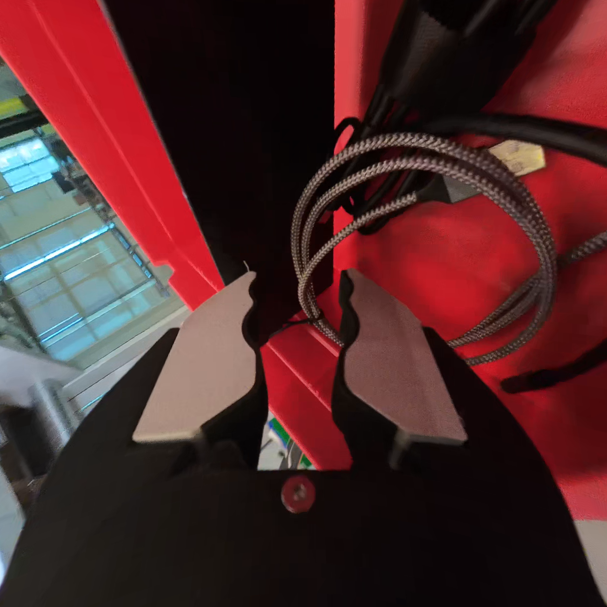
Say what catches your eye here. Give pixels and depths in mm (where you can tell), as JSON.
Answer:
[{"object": "red bin", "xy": [456, 262], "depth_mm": 129}, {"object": "black divider", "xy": [226, 106], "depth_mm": 82}, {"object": "coiled grey braided usb-c cable", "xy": [420, 164]}]

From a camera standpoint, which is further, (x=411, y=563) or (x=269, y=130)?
(x=269, y=130)

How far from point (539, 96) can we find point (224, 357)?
0.372 ft

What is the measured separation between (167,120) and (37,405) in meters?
5.102

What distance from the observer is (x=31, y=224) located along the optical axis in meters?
4.767

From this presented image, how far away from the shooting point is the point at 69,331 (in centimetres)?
449.1

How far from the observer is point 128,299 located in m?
4.832

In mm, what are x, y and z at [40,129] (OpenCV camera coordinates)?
(-3621, -2406, 3780)

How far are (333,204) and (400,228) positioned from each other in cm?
4.2

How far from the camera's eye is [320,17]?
88 mm

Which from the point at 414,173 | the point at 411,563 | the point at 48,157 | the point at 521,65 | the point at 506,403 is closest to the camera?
the point at 411,563

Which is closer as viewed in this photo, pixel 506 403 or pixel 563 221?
pixel 563 221

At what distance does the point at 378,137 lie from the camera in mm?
84

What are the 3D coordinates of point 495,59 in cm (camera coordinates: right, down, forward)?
(4.6, -5.9, 6.7)

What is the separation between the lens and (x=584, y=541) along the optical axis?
0.186 metres

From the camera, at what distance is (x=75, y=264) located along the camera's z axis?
4.907 meters

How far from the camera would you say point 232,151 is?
9.1 cm

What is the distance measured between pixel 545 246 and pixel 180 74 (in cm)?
10.9
